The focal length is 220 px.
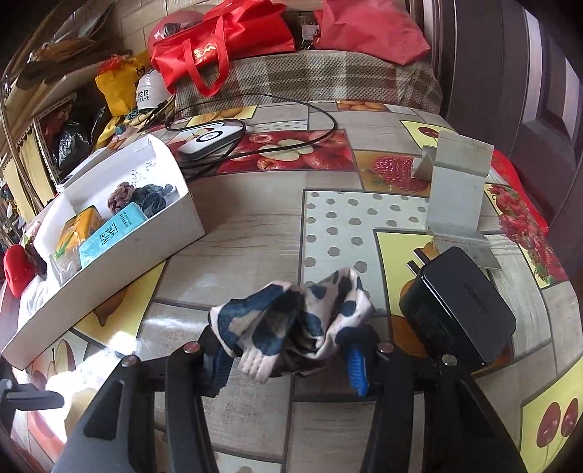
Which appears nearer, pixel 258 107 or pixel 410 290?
pixel 410 290

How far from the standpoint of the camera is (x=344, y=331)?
0.066 meters

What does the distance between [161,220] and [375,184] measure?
0.618 ft

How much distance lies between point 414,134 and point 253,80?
0.422 meters

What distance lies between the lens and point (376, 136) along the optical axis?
267mm

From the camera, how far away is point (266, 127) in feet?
1.052

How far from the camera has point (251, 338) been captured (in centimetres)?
7.2

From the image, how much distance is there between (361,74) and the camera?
1.266 feet

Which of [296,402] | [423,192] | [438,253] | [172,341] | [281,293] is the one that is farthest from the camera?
[423,192]

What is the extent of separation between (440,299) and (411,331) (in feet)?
0.118

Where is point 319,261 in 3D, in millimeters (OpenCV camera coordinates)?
(20, 10, 150)

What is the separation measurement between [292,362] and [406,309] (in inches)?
3.11

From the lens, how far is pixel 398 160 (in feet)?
0.744

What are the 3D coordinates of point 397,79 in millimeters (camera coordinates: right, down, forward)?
(250, -383, 363)

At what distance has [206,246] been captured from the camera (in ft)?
0.545

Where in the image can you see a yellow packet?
(78, 225)

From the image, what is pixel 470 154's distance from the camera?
121 mm

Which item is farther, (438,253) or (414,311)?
(438,253)

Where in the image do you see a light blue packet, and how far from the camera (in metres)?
(113, 233), 0.139 metres
